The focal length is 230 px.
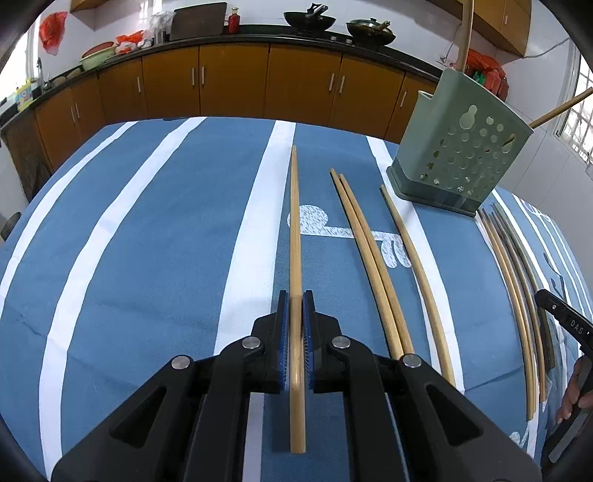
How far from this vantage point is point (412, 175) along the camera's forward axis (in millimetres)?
202

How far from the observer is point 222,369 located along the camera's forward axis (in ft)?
0.20

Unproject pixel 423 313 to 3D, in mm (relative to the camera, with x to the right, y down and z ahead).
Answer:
(90, 51, 138)

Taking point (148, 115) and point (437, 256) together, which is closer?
point (437, 256)

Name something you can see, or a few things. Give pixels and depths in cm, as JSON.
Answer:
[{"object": "single bamboo chopstick", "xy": [294, 230], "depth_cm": 16.1}, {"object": "green perforated utensil holder", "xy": [459, 148], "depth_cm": 16.6}]

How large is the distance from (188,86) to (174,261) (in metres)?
1.34

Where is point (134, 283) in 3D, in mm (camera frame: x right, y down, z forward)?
(-107, 28, 122)

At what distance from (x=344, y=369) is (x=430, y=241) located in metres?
0.17

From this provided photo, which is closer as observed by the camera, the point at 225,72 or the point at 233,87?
the point at 225,72

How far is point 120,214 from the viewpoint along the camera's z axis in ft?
0.51

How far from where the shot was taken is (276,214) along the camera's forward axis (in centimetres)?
17.8

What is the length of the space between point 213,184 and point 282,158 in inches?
3.22

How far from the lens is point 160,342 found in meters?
0.10

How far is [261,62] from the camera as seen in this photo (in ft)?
3.04

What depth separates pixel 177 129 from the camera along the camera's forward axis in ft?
0.84

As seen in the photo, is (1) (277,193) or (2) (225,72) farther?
(2) (225,72)

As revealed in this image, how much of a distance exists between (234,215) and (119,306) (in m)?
0.11

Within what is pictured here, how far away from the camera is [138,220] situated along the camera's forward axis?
0.504 ft
